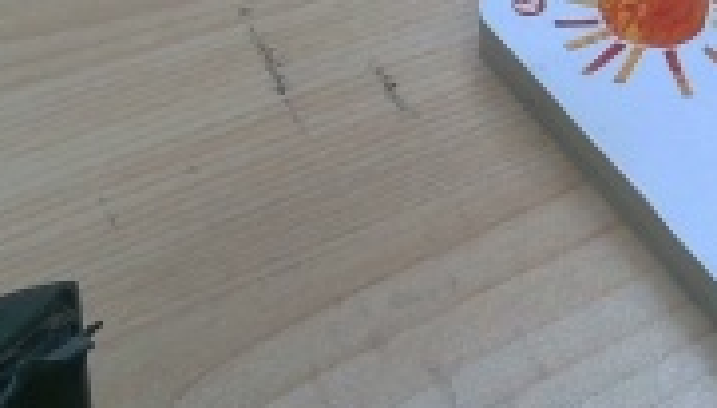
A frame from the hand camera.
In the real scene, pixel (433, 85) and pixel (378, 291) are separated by 5 centimeters, point to point.
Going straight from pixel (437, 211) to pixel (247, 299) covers 4 centimeters.
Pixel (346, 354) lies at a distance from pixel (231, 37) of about 8 centimeters.
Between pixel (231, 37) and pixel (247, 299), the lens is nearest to pixel (247, 299).
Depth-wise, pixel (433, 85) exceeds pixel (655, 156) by 3 centimeters.
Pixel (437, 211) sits 17 centimeters from the camera.
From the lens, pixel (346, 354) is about 15 centimeters away.
